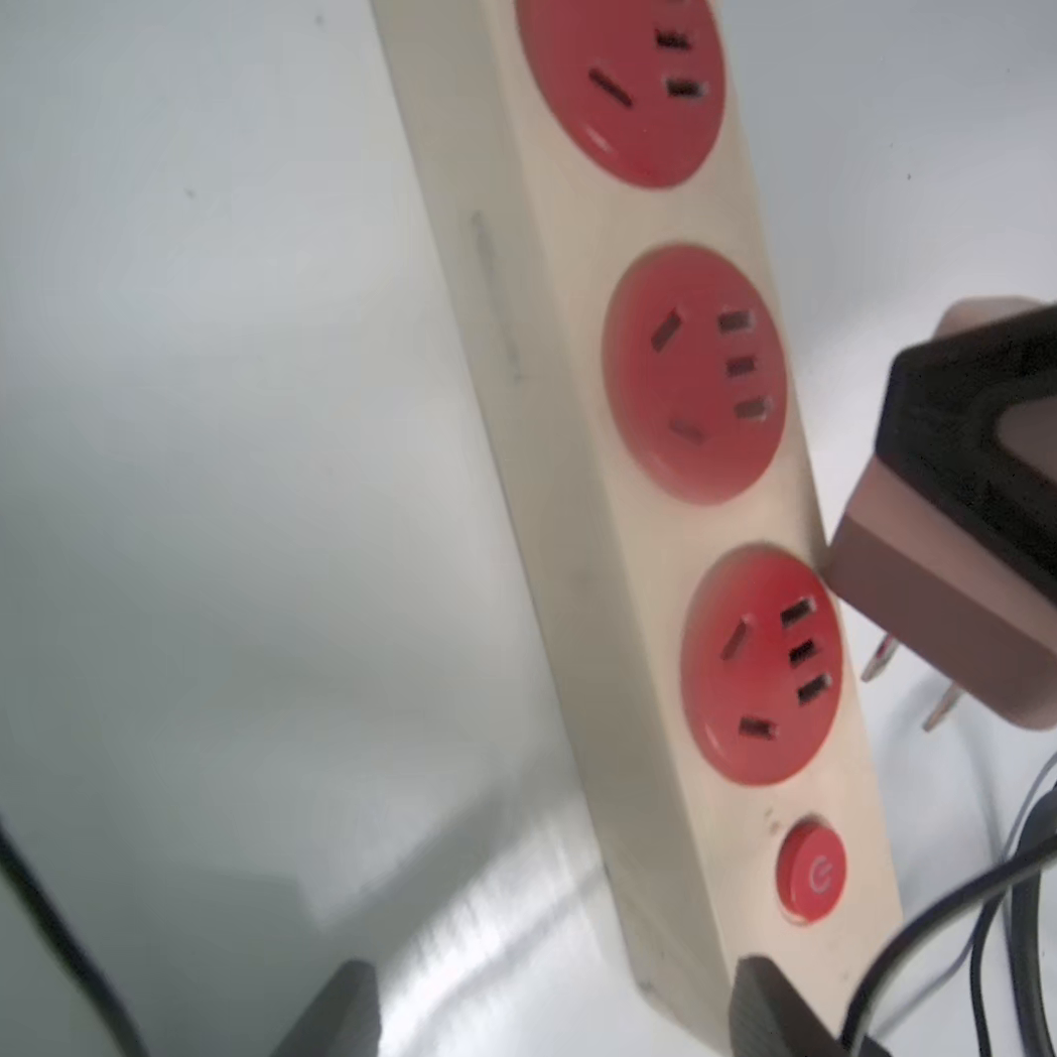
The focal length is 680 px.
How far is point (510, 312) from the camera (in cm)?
10.2
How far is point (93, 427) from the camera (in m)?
0.09
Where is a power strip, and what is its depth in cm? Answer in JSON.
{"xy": [564, 103], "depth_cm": 9.2}
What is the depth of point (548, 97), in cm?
9.1
